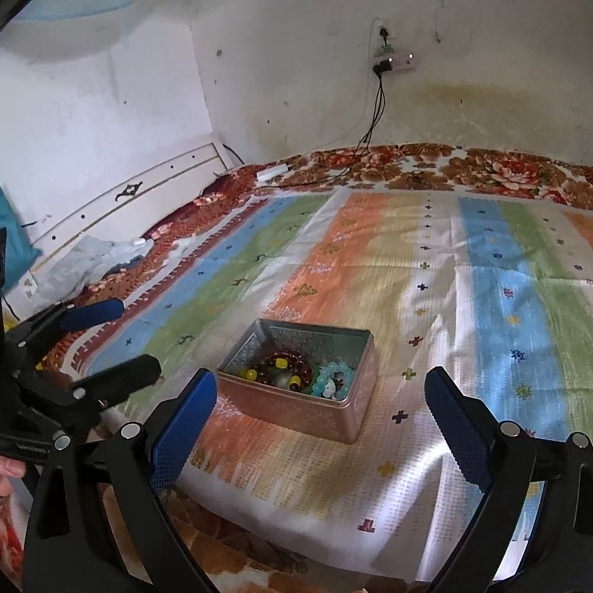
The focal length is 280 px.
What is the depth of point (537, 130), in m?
0.70
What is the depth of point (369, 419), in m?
0.26
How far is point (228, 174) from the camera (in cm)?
120.0
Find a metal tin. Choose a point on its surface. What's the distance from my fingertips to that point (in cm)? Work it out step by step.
Where the fingertips would meet: at (327, 376), depth ~ 12.9 cm
Metal tin: at (327, 418), depth ~ 22.5 cm
Ahead = object depth - fingertip depth = 22.5 - 12.9 = 9.6 cm
Right of the fingertips ~ 0.1 cm
Down from the fingertips ~ 6.6 cm
Total distance = sqrt(ahead**2 + right**2 + down**2) = sqrt(9.6**2 + 0.1**2 + 6.6**2) = 11.7 cm
